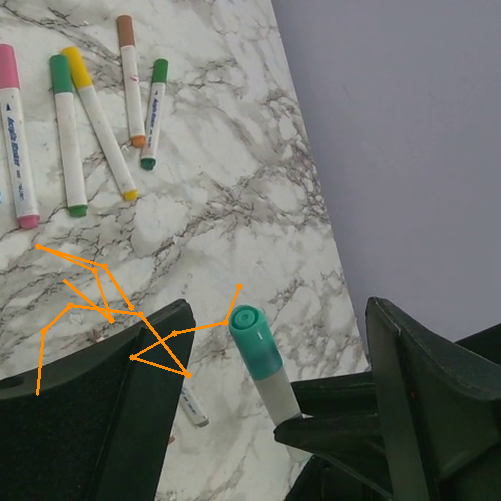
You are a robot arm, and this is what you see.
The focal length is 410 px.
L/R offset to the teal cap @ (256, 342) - 0.7 centimeters left
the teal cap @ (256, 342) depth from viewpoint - 13.5 centimeters
